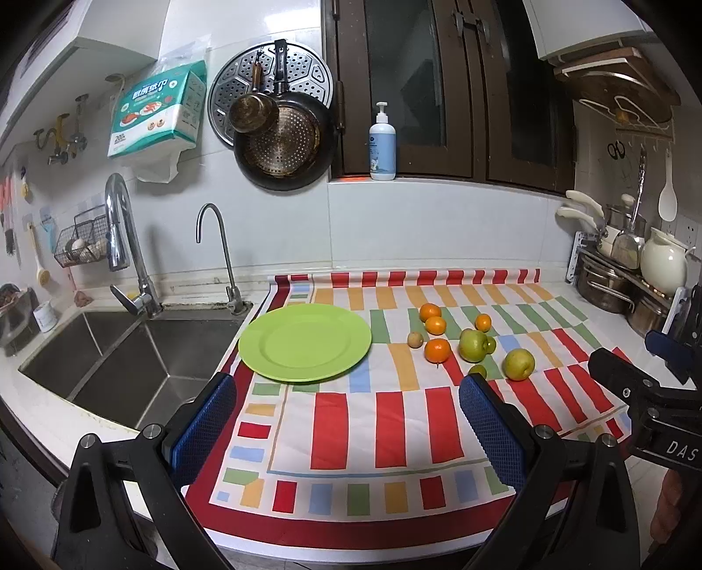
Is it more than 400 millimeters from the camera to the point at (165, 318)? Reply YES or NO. YES
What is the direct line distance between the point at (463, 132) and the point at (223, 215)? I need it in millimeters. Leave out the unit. 634
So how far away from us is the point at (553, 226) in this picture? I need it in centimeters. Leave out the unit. 58.2
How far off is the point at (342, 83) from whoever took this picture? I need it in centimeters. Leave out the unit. 49.0
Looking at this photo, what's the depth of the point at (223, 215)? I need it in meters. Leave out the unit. 0.583
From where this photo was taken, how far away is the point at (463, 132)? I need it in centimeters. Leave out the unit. 54.8
